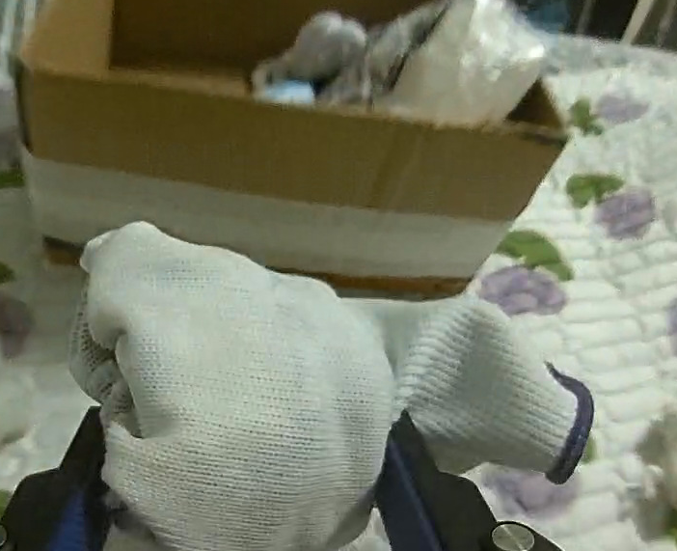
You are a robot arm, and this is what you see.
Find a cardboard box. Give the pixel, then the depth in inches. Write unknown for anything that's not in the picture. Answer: (280, 147), 8.2 inches
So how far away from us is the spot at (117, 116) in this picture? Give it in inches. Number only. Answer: 7.5
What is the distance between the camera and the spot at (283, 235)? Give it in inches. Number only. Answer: 9.6
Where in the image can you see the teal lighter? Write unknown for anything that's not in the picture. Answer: unknown
